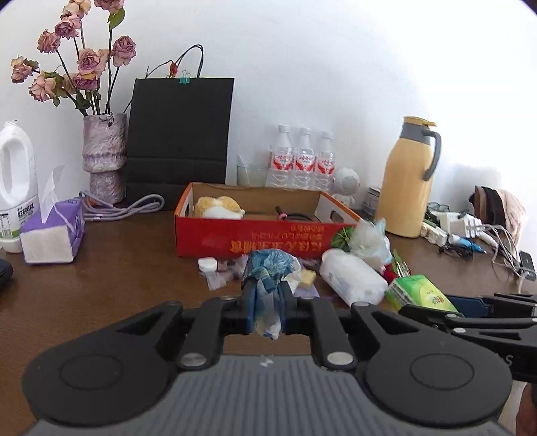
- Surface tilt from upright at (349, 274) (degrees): 77
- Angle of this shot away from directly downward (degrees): 70
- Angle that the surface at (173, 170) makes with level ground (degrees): 87
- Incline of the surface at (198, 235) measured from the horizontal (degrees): 87
